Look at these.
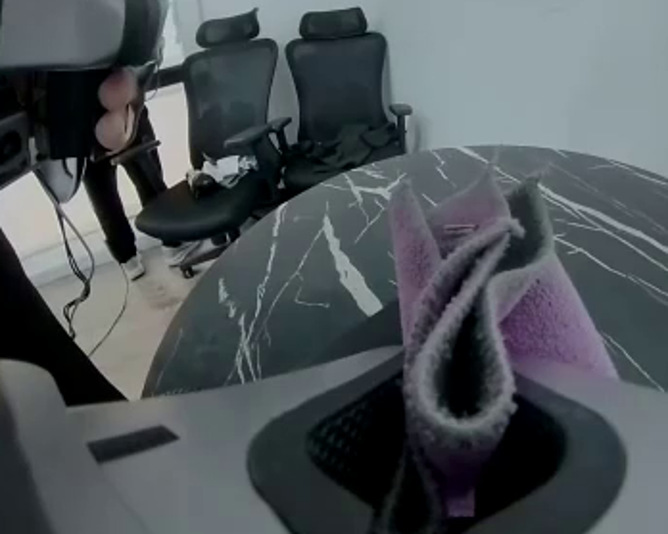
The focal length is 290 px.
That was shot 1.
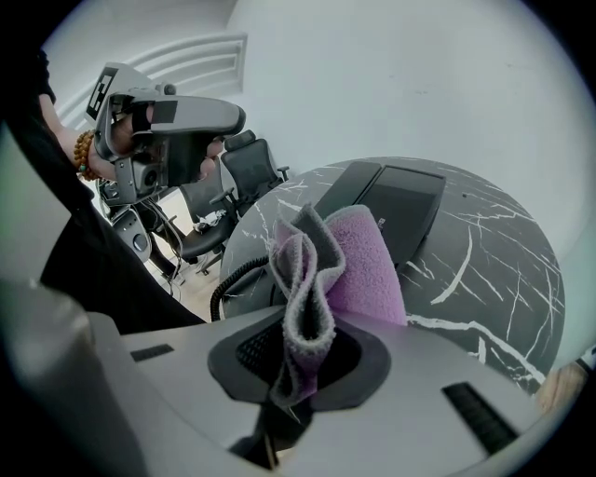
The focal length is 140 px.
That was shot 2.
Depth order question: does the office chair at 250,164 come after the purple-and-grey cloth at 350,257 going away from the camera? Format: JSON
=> {"value": true}
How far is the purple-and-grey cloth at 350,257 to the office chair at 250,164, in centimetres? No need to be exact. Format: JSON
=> {"value_cm": 155}
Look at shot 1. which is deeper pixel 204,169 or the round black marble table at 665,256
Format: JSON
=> {"value": "pixel 204,169"}
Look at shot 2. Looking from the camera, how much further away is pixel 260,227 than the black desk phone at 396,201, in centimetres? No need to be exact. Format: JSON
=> {"value_cm": 19}
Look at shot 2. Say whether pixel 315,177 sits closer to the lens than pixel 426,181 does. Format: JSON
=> {"value": false}
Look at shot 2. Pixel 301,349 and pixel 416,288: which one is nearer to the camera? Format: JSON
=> {"value": "pixel 301,349"}
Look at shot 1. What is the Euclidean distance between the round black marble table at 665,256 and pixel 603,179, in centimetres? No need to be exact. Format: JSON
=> {"value_cm": 20}
